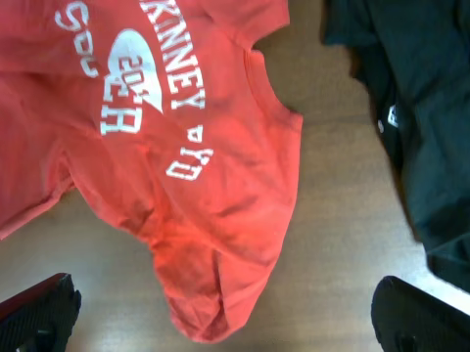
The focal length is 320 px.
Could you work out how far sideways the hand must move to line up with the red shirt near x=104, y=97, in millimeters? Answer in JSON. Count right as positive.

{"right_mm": -150}

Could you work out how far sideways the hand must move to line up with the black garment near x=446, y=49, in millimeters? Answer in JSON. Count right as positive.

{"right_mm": 204}

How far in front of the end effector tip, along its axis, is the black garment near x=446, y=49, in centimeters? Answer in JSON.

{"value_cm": 24.4}

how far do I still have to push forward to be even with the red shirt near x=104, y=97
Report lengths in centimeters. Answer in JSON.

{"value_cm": 32.2}

